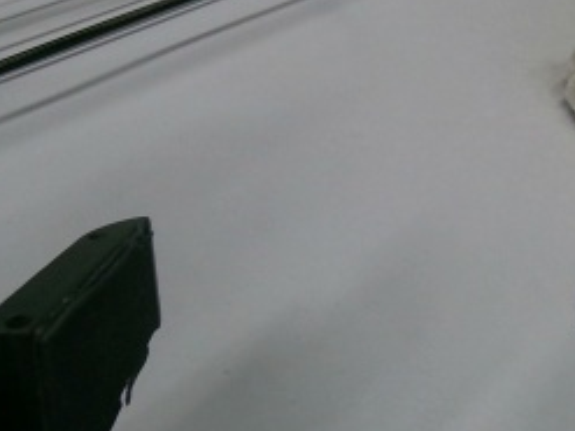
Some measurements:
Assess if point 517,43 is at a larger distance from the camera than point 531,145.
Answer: yes
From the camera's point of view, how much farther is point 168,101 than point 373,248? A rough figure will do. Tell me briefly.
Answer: Something like 35 mm.
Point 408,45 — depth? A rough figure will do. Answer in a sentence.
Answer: The camera is 221 mm from point 408,45.
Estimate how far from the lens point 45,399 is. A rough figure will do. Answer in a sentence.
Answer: It's roughly 63 mm from the lens.
